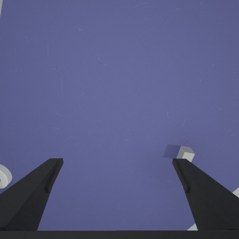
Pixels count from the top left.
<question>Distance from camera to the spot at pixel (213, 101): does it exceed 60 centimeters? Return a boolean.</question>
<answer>false</answer>
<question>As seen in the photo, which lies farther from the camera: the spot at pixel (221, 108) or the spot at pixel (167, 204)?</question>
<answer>the spot at pixel (167, 204)</answer>
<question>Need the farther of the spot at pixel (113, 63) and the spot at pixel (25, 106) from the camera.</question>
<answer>the spot at pixel (25, 106)</answer>
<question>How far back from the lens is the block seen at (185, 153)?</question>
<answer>36.7 centimeters</answer>
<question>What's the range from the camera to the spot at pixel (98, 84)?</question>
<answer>34.4 centimeters</answer>
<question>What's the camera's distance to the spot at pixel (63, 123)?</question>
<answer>39.0 centimeters</answer>
